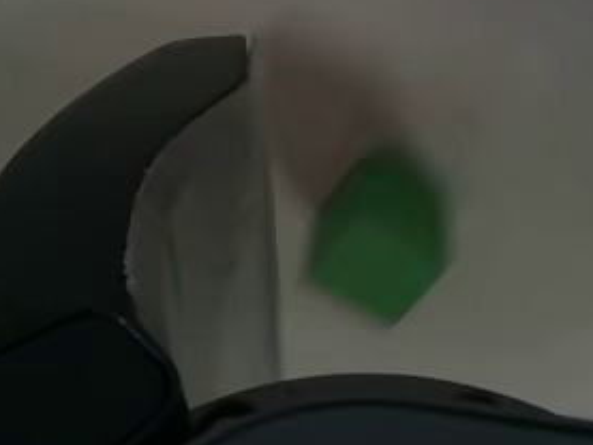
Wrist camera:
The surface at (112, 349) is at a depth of 0.071 m.
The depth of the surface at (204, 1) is 0.295 m.
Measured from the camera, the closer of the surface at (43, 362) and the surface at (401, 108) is the surface at (43, 362).
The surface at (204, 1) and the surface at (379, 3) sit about 0.063 m from each other.
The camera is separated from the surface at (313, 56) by 0.303 m.
